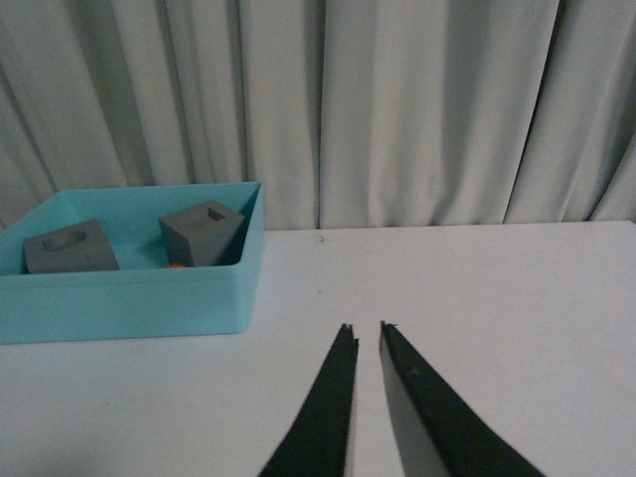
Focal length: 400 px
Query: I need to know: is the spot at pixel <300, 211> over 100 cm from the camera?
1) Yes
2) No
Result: 2)
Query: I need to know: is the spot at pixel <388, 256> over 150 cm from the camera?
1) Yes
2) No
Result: 2)
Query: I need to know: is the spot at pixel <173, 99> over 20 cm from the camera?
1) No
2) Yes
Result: 2)
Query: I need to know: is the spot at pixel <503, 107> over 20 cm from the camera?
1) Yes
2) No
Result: 1)
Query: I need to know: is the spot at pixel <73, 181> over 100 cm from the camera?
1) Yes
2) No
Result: 2)
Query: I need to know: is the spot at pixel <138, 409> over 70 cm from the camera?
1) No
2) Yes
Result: 1)
